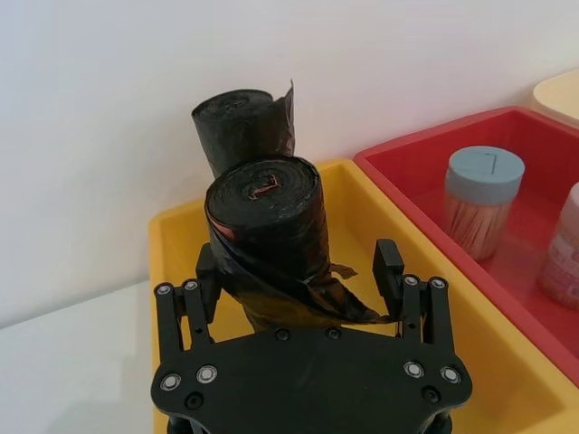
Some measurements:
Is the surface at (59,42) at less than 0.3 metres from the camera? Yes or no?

Yes

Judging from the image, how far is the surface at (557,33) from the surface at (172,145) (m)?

0.411 metres

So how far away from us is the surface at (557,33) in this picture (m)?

0.373 metres

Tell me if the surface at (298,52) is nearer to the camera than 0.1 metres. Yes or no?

No

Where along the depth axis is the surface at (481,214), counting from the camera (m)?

0.266 metres

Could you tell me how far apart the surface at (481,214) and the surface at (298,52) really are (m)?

0.185 metres

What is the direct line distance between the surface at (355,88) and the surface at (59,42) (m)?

0.217 metres

